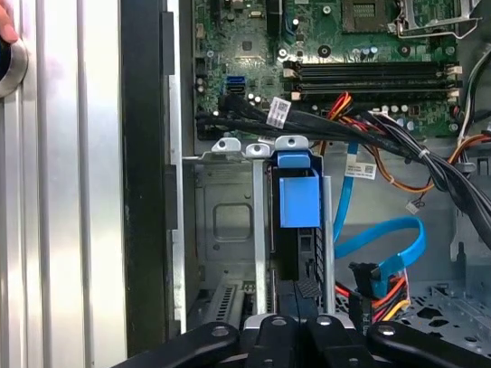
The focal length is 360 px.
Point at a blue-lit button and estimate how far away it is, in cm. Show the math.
Position in the image: (4, 69)
Edges: (6, 42), (6, 96)
Size in pixels = 96 - 42 = 54 px
Actual size ≈ 5.0 cm
Depth = focal length · actual size / size in pixels = 360 · 5.0 / 54 = 33.3 cm
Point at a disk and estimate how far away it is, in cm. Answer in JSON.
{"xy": [298, 204], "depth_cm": 18.8}
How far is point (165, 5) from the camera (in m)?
0.177
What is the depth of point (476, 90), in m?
0.342
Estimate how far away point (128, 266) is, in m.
0.169
